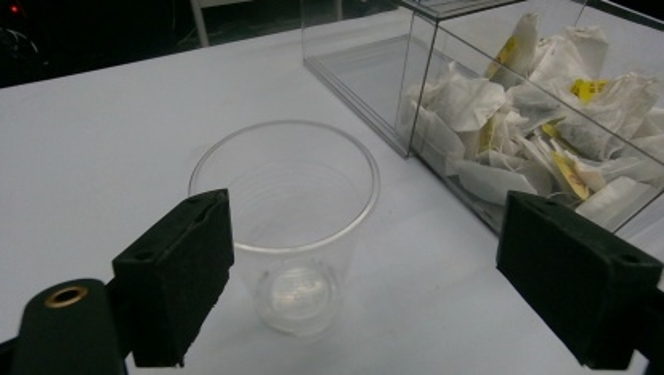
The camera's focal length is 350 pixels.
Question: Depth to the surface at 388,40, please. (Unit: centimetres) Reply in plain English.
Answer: The camera is separated from the surface at 388,40 by 24.3 centimetres.

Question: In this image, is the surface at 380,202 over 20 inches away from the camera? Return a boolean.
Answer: False

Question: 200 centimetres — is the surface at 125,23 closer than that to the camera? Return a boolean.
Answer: True

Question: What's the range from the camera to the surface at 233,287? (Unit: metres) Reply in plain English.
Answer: The depth of the surface at 233,287 is 0.202 metres.

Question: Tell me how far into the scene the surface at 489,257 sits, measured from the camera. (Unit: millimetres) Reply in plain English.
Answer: Seen from the camera, the surface at 489,257 lies at a depth of 217 millimetres.

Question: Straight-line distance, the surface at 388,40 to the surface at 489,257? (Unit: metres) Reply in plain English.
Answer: The vector from the surface at 388,40 to the surface at 489,257 has a length of 0.160 metres.

